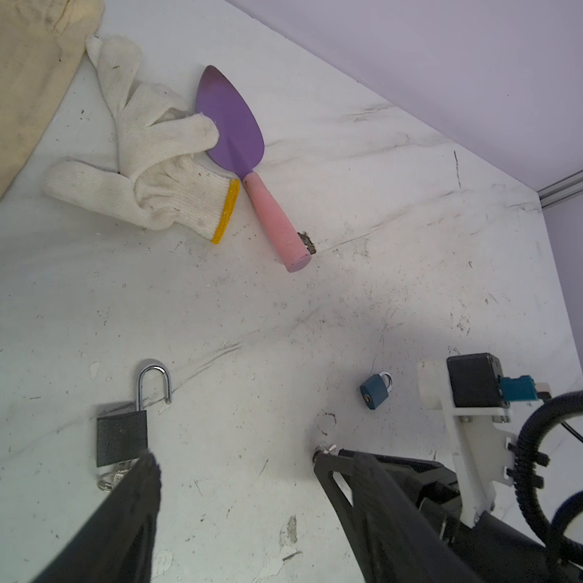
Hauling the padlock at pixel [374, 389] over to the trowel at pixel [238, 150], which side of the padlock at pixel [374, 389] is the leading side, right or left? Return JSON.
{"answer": "left"}
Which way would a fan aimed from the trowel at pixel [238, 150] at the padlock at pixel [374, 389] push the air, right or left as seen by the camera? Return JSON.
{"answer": "right"}
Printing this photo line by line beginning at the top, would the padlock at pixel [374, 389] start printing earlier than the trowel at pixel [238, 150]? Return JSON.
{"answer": "no"}
